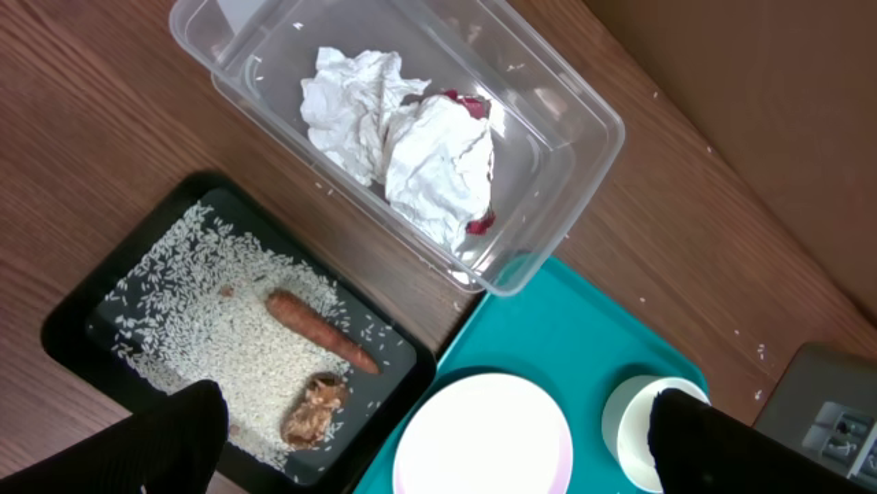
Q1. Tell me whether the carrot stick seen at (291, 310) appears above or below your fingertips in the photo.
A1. above

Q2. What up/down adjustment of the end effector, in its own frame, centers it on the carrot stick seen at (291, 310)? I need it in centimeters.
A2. down by 14.5 cm

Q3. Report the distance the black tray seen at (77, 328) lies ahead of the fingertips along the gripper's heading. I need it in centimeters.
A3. approx. 22.5 cm

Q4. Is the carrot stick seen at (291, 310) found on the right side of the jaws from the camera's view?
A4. no

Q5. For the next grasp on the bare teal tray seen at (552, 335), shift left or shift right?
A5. right

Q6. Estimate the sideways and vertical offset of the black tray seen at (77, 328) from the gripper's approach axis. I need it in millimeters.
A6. left by 299 mm; down by 146 mm

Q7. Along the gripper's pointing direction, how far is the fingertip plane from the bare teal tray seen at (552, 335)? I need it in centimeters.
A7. approx. 31.4 cm

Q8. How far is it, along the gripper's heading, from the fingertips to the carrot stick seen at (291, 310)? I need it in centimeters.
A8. approx. 25.0 cm

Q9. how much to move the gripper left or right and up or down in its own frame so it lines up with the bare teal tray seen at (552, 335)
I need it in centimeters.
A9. right by 11.9 cm; down by 21.8 cm

